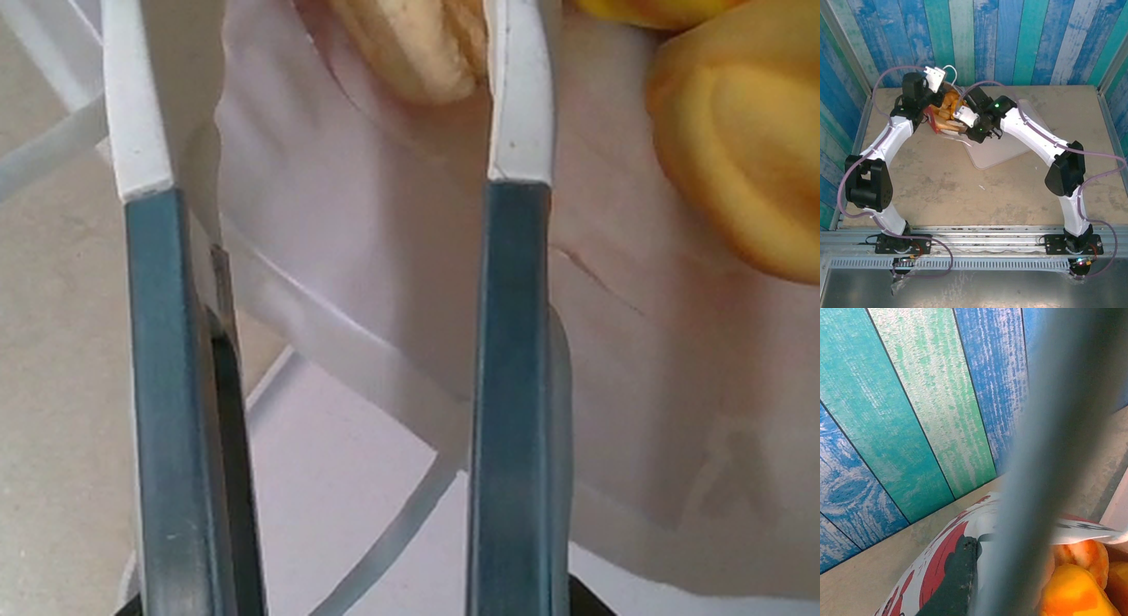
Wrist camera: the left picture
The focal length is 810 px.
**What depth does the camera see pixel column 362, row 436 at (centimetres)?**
25.3 centimetres

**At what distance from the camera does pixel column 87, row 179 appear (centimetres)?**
24.3 centimetres

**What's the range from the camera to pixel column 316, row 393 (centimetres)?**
25.2 centimetres

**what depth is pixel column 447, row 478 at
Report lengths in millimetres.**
258 millimetres

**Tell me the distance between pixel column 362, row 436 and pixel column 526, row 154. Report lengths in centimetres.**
17.8 centimetres

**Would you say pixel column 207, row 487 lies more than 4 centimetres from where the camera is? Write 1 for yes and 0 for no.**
1

